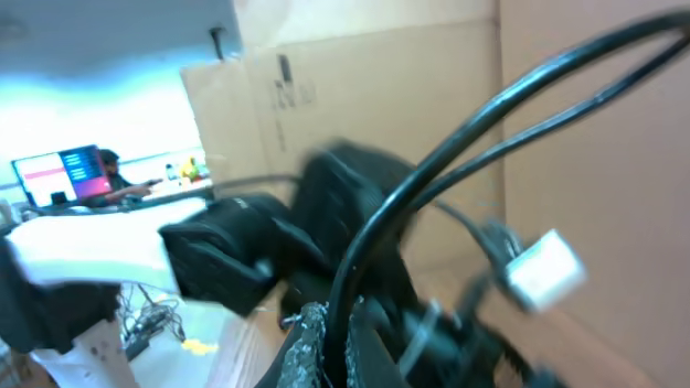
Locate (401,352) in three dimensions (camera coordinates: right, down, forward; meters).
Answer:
(0.031, 0.088, 0.199)

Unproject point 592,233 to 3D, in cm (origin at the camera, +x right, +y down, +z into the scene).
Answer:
(45.9, 7.3, 66.2)

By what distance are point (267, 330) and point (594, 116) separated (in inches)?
34.28

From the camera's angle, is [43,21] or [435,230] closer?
[435,230]

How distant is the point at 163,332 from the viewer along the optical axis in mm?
2523

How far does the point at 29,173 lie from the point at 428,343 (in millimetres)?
4380

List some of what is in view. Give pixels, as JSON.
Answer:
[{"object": "cable", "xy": [436, 160]}]

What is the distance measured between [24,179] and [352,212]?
14.383 ft

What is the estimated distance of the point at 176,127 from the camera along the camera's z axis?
146.88 inches

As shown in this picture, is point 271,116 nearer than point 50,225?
No

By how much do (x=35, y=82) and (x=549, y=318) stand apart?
460.5 centimetres

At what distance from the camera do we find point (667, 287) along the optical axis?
53.6cm

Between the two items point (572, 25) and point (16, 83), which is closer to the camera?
point (572, 25)

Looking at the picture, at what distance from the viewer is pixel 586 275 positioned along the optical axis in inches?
27.29

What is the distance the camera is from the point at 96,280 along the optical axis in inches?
11.47

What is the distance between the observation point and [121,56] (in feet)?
11.632

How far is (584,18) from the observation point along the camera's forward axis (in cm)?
61.1

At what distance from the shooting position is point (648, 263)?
0.558 metres
